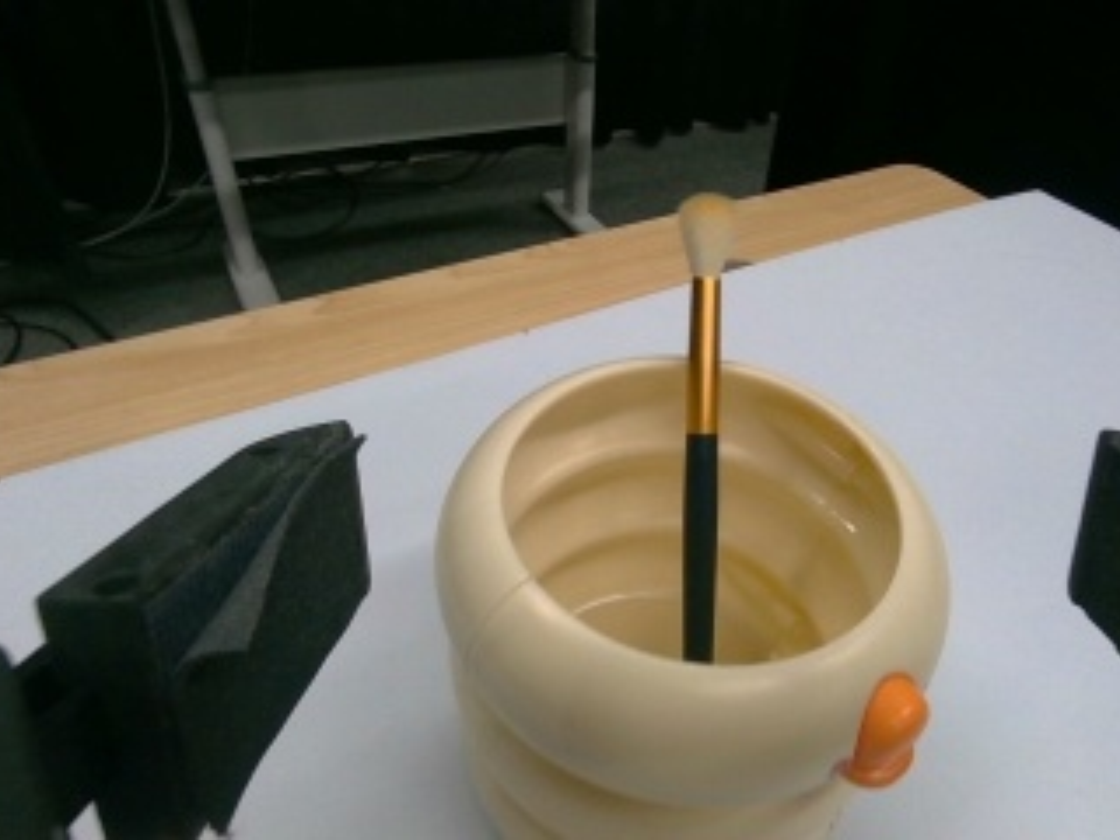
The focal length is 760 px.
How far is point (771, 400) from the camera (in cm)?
18.0
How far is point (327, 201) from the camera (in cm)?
184.4
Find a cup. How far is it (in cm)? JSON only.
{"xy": [631, 743], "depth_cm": 12.1}
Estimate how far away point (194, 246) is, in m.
1.655
